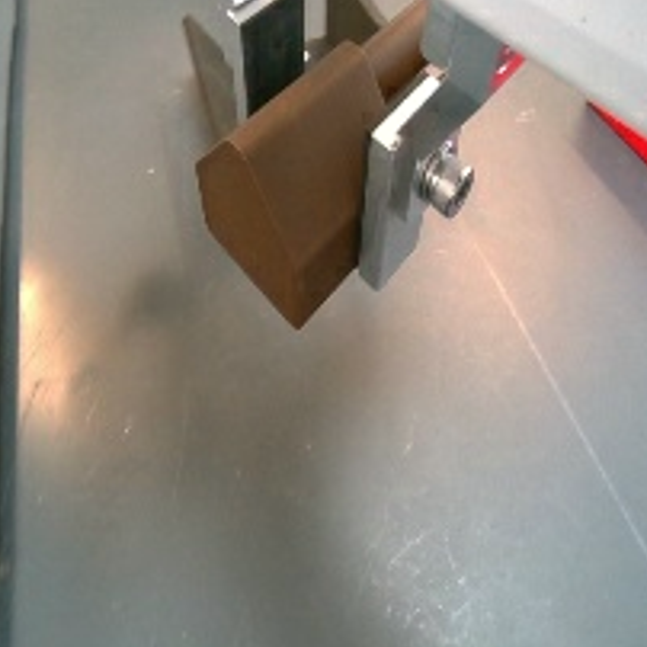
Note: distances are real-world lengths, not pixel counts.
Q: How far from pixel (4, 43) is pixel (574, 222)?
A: 38.8 centimeters
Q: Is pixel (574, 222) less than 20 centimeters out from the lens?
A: no
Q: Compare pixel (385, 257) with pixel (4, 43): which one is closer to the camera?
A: pixel (385, 257)
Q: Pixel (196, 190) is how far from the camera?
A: 29.3 centimeters
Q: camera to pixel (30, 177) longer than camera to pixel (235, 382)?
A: yes
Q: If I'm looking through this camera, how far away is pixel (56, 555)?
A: 19.8 centimeters
